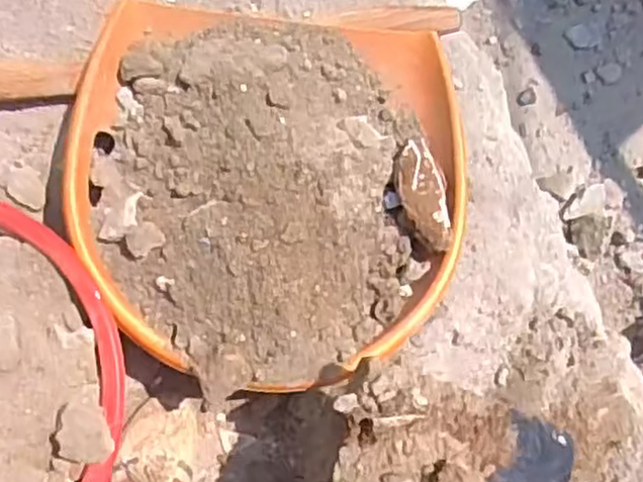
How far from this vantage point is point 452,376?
1022mm

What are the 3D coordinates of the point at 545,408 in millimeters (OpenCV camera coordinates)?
(329, 248, 1105)

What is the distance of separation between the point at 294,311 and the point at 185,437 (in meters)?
0.253

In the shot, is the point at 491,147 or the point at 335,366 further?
the point at 491,147

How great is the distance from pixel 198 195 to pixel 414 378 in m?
0.294

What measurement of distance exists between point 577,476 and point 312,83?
0.698 m

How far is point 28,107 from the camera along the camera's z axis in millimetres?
918

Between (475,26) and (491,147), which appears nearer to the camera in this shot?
(491,147)

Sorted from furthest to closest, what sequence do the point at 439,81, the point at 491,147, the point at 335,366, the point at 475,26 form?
the point at 475,26, the point at 491,147, the point at 439,81, the point at 335,366

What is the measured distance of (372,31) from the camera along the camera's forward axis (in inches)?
35.19

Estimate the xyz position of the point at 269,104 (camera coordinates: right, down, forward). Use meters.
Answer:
(-0.058, -0.150, 0.816)

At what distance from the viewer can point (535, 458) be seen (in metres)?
0.711

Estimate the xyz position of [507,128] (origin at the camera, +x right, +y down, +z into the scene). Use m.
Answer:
(0.248, -0.151, 1.018)

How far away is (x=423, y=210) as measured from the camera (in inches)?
32.69

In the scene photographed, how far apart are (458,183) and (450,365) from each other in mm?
275

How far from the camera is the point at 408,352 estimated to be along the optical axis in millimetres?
953

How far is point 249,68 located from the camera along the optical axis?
0.824m

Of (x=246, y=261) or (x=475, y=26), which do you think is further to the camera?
(x=475, y=26)

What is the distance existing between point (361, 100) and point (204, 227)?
270 millimetres

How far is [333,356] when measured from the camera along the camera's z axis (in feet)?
2.609

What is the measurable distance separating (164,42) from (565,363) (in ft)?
2.336

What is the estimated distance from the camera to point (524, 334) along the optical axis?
107.5cm

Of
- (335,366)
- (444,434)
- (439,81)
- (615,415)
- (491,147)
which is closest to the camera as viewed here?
(444,434)
